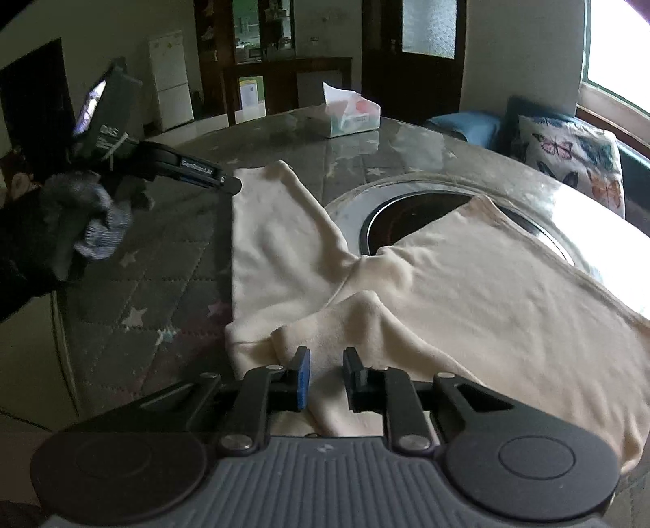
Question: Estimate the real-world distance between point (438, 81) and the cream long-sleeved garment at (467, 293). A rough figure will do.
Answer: Measured in 3D, the distance from point (438, 81) to the cream long-sleeved garment at (467, 293) is 220 centimeters.

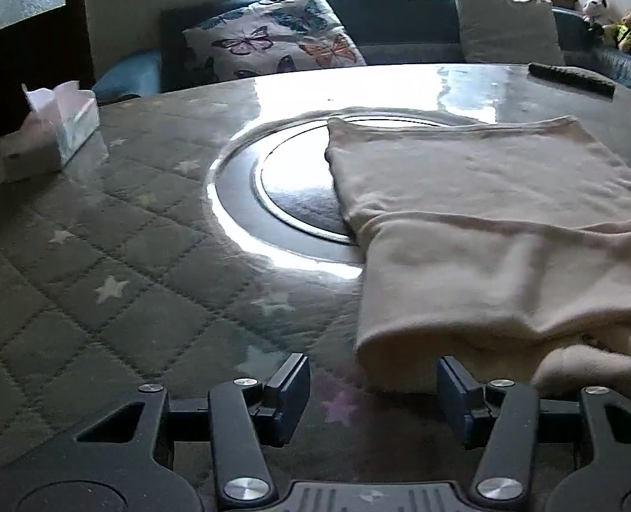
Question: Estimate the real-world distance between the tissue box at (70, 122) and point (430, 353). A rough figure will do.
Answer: Measured in 3D, the distance from the tissue box at (70, 122) to point (430, 353) is 43 centimeters.

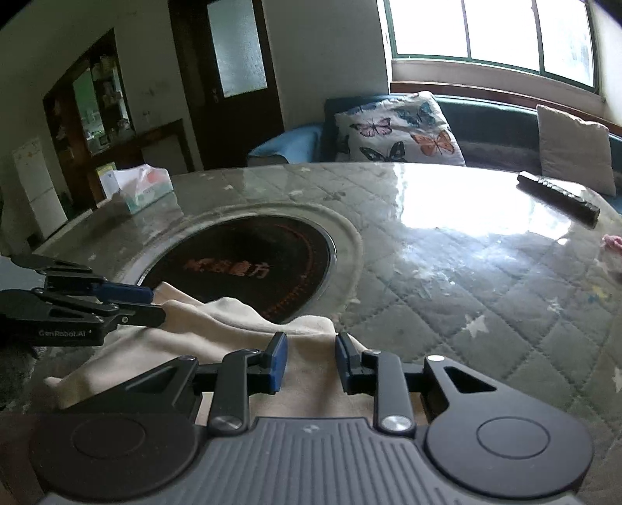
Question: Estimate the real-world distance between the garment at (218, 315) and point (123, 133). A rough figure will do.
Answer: Measured in 3D, the distance from the garment at (218, 315) to point (123, 133) is 306 centimeters.

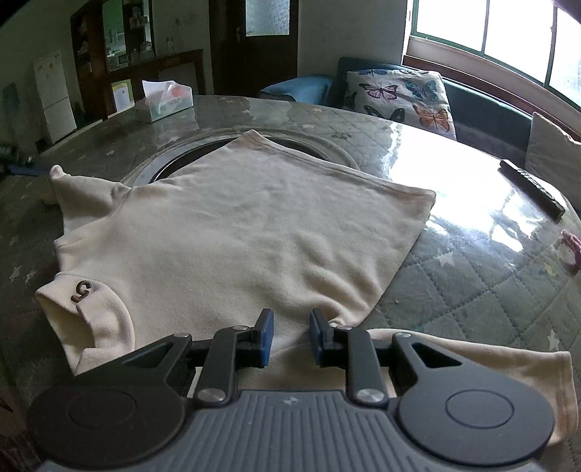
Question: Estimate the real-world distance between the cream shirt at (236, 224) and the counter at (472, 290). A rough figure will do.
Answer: Measured in 3D, the distance from the cream shirt at (236, 224) to the counter at (472, 290) is 22 centimeters.

